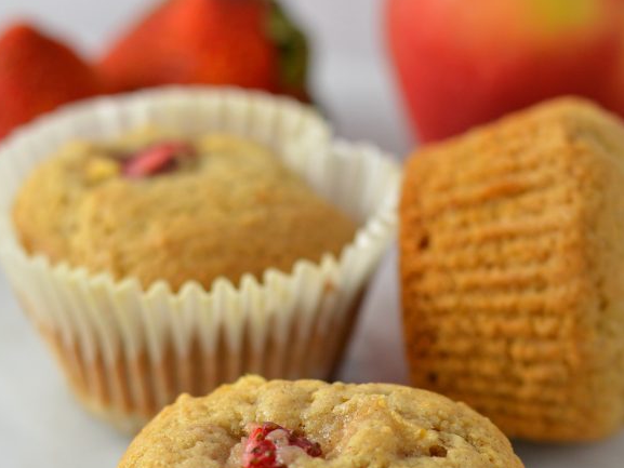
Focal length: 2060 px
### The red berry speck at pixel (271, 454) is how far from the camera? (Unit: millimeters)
I'd say 329 millimeters.

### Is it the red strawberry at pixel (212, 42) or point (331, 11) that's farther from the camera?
Point (331, 11) lies farther out.

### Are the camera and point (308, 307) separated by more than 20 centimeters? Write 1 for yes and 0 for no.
1

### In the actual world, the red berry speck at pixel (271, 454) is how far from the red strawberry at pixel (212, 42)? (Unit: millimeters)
About 182 millimeters, straight-line.

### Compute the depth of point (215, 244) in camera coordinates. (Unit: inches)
It's about 15.5 inches away.

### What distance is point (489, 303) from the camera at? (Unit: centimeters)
Around 38.7 centimeters.

